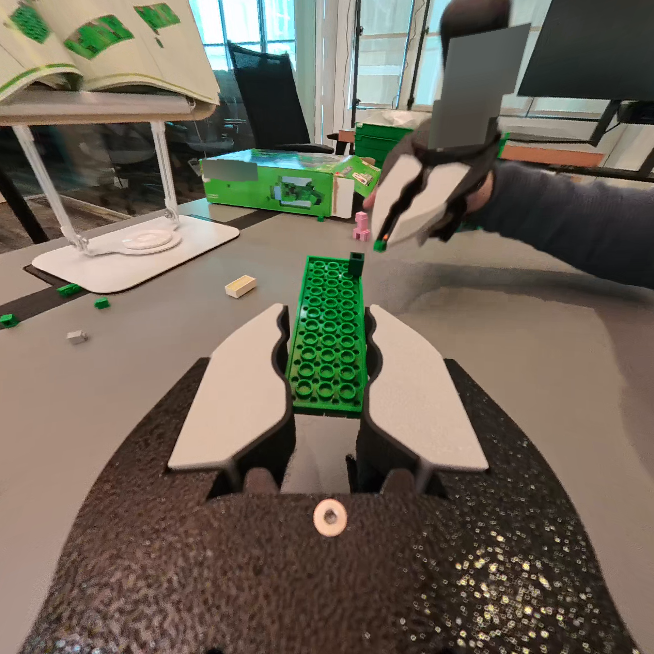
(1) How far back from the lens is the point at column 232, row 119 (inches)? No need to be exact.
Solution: ~125 inches
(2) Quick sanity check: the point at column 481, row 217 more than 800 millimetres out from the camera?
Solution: No
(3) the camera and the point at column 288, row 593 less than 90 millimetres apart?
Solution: Yes
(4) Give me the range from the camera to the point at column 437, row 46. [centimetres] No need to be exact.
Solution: ~318 centimetres
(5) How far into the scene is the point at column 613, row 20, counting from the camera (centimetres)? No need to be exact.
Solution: ~175 centimetres
